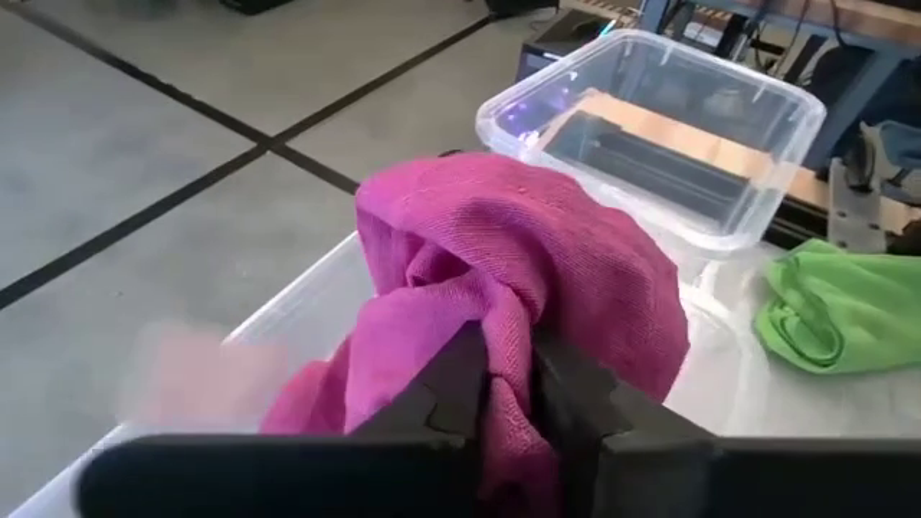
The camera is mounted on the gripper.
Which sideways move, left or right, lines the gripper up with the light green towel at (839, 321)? right
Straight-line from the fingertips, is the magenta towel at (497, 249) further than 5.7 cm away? no
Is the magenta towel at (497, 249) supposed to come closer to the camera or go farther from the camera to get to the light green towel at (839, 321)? farther
